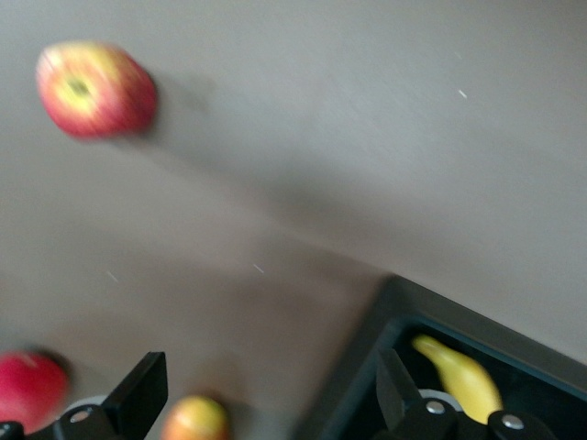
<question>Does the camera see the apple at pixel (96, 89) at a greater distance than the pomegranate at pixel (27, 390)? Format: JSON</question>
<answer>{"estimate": false}</answer>
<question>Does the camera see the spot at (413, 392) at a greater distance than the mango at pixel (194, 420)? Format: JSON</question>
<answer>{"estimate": false}</answer>
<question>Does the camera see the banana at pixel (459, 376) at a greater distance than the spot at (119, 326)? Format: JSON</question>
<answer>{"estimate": false}</answer>
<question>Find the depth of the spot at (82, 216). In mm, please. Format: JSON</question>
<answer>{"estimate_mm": 331}</answer>
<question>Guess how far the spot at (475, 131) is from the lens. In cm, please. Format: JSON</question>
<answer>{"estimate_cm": 28.3}</answer>
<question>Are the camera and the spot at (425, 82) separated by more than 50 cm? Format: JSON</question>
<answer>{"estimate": false}</answer>
